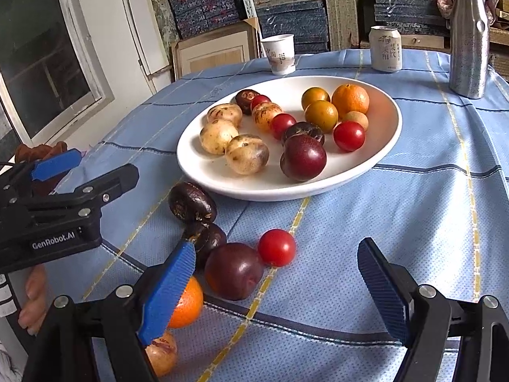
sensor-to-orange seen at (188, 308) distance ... 0.128 meters
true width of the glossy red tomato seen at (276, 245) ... 0.026 meters
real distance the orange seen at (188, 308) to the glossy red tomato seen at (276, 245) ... 0.072 meters
